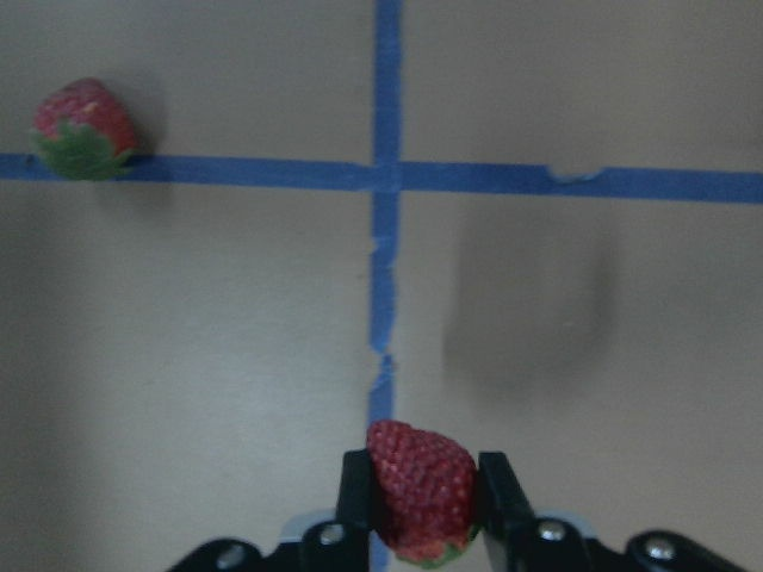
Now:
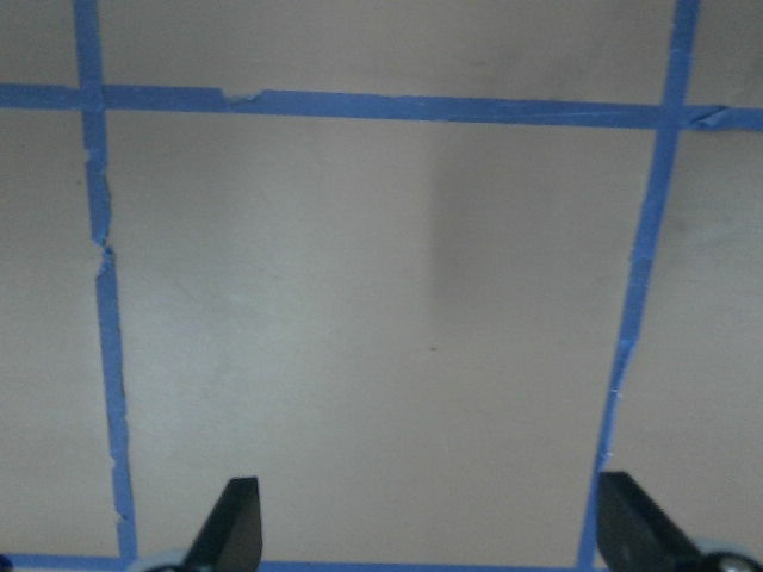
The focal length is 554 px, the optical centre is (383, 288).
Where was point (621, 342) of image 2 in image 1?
out of view
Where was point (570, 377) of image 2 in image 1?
out of view
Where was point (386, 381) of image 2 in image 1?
out of view
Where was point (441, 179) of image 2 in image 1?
out of view
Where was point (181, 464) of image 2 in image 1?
out of view
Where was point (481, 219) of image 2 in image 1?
out of view
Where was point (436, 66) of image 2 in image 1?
out of view
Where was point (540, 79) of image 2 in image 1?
out of view
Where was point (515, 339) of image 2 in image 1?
out of view
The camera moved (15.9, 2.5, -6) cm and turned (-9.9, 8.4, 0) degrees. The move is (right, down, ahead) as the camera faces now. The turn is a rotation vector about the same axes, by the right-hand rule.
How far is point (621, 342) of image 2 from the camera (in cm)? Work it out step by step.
Same point in image 1: out of view, so can't triangulate
Depth by eye ≈ 27.3 cm
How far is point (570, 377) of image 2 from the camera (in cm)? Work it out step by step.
Same point in image 1: out of view, so can't triangulate
Depth by eye ≈ 27.9 cm
